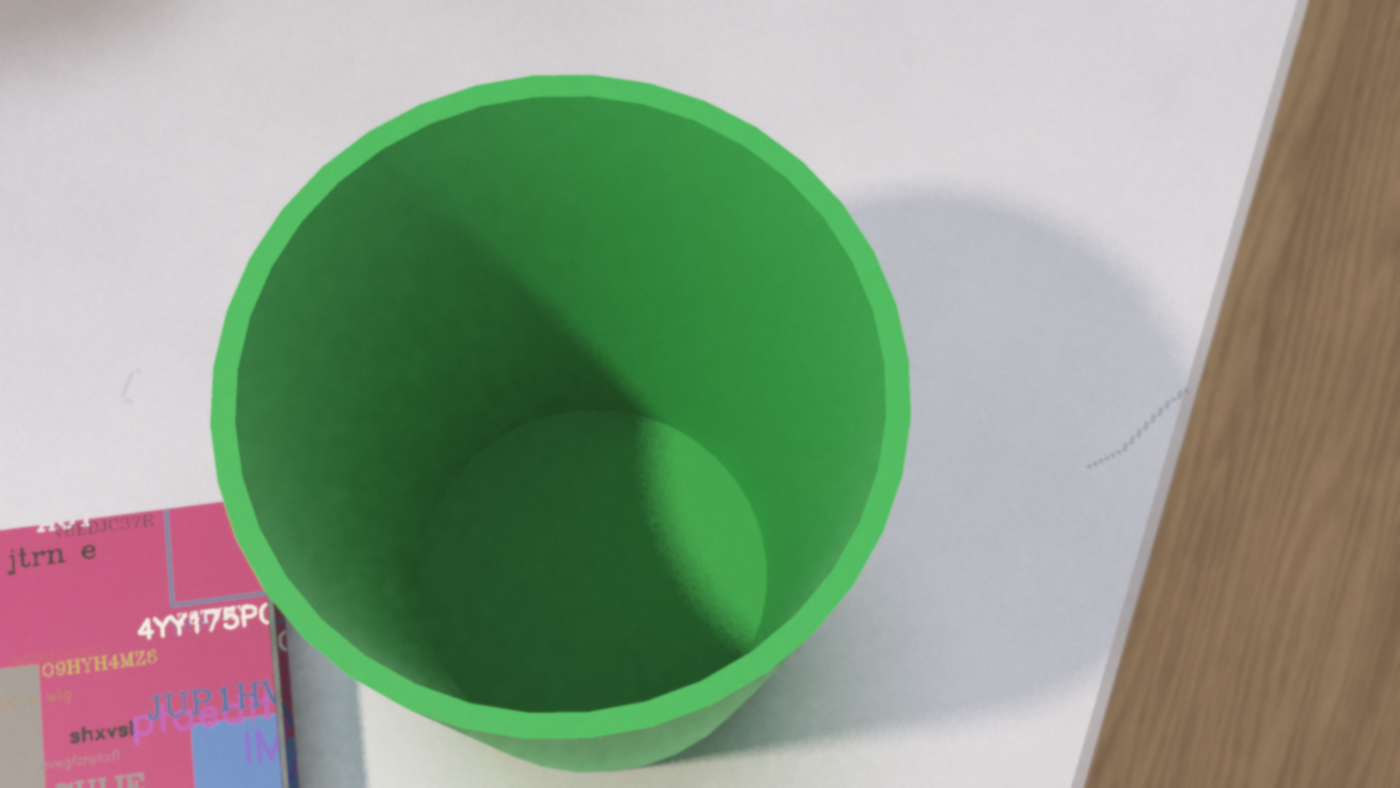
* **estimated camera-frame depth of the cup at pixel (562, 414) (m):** 0.402
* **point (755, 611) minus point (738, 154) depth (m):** 0.068
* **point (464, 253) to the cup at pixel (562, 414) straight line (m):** 0.056
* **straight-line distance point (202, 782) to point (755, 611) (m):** 0.085
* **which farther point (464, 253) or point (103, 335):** point (103, 335)
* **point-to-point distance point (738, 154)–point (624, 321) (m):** 0.057
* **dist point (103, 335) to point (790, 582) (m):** 0.121
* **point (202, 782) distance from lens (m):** 0.369
